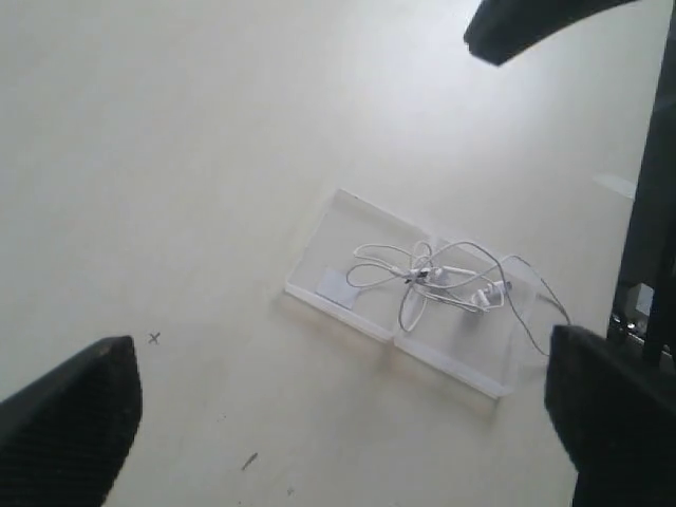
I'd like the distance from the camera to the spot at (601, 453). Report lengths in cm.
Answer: 9.9
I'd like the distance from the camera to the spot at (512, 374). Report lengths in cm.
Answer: 40.5
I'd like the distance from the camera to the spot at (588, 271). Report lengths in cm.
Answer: 46.3
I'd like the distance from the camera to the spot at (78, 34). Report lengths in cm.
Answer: 47.0
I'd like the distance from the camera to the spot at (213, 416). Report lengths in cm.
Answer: 34.8
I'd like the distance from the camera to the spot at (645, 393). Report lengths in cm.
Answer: 8.6
